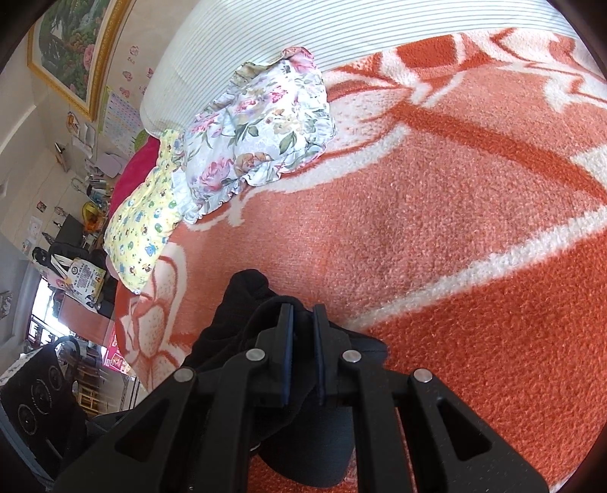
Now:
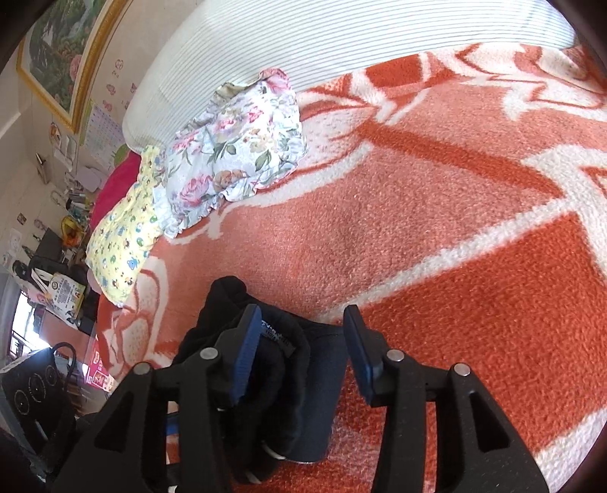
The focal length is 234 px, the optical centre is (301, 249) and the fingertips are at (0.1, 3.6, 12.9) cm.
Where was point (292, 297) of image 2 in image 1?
[318, 296]
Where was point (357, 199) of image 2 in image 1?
[393, 187]
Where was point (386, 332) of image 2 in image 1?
[425, 348]
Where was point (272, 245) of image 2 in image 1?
[297, 235]
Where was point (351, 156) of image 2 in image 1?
[385, 139]
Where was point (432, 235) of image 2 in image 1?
[481, 236]
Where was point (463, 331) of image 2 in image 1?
[510, 354]
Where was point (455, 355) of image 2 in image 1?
[498, 382]
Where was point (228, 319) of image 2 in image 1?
[247, 316]
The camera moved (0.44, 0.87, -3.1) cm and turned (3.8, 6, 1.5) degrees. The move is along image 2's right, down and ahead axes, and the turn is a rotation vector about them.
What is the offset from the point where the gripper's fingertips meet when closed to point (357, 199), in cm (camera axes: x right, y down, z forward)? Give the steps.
Match in image 1: (393, 187)
Lens distortion: small
With the camera's turn undone = (393, 187) rotated by (-3.8, -6, -1.5) degrees = (363, 203)
Disparity in x = 363 − 357 = 6 px, too small to triangulate
Depth ≈ 26.3 cm
Right of the camera ≈ 6.5 cm
Down from the camera ≈ -5.9 cm
From the fingertips = (right, down, depth) − fingertips = (6.5, -5.9, 26.3) − (0.1, 3.6, 12.9) = (6.4, -9.5, 13.4) cm
Between the fingers? no
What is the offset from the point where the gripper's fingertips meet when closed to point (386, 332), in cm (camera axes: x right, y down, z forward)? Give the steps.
Match in image 1: (425, 348)
Lens distortion: too large to triangulate
Depth ≈ 16.1 cm
Right of the camera ≈ 6.5 cm
Down from the camera ≈ 6.2 cm
From the fingertips = (right, down, depth) − fingertips = (6.5, 6.2, 16.1) − (0.1, 3.6, 12.9) = (6.4, 2.6, 3.2) cm
Between the fingers? no
